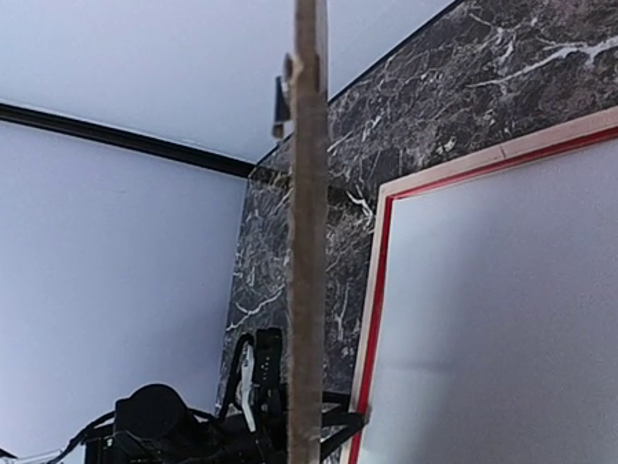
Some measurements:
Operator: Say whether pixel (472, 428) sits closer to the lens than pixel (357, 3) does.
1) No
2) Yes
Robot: 2) Yes
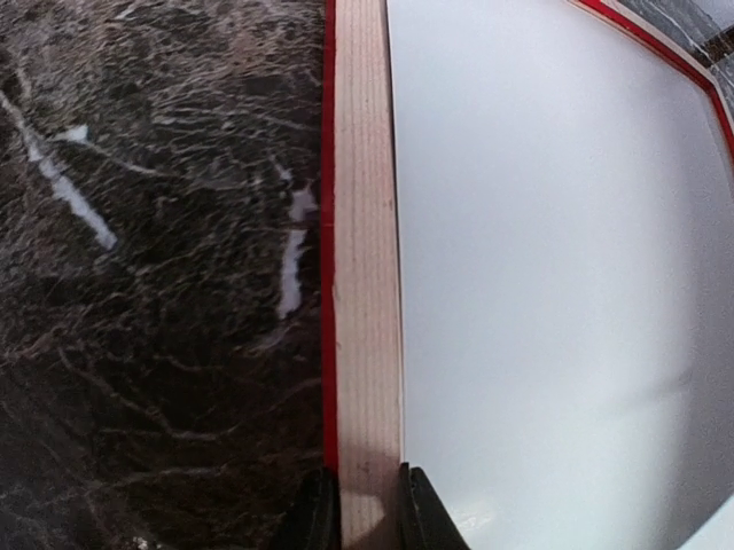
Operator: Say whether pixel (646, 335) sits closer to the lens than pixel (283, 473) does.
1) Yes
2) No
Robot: 2) No
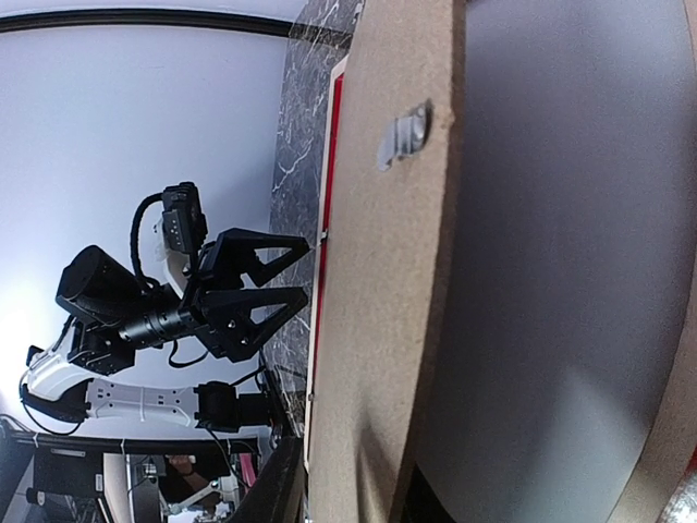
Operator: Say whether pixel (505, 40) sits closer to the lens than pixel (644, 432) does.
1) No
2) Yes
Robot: 1) No
